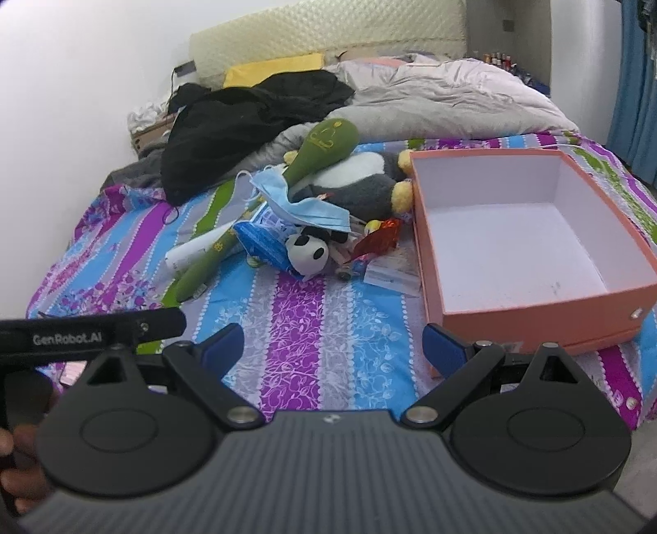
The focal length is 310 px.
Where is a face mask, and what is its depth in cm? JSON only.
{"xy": [311, 212], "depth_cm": 42.9}
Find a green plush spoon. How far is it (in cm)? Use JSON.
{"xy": [331, 139], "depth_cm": 51.2}
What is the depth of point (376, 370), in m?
0.34
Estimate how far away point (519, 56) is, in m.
1.49
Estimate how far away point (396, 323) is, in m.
0.38
